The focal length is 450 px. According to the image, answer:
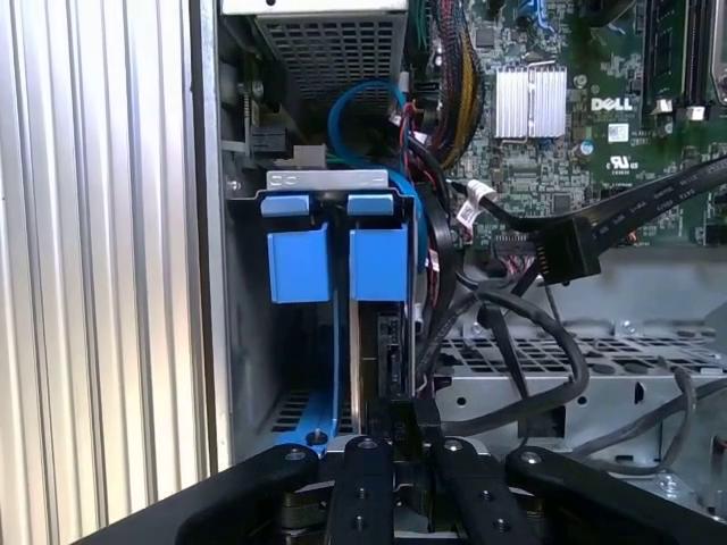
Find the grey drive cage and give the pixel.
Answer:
(331,181)

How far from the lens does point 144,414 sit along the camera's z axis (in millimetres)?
333

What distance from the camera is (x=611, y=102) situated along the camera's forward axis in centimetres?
28.5

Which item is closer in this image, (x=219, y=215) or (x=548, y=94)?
(x=219, y=215)

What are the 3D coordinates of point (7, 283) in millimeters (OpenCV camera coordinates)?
(-262, 4, 325)

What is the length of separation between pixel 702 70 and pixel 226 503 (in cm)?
34.6

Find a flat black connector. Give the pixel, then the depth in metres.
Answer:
(565, 253), 0.105 metres

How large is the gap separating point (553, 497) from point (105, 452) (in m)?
0.35

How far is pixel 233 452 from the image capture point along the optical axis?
0.16 metres

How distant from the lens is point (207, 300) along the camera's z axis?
153 millimetres

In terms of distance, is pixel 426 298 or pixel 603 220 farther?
pixel 426 298

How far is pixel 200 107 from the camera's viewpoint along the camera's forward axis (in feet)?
0.48

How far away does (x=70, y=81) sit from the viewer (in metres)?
0.31

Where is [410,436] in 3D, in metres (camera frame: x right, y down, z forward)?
(0.015, 0.051, 0.145)

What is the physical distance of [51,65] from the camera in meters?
0.31

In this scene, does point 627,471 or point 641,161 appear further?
point 641,161

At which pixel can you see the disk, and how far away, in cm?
[377, 265], 16.3 cm

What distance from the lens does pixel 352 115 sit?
237 millimetres

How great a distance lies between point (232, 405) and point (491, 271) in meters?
0.20

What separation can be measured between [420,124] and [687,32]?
16.2 centimetres
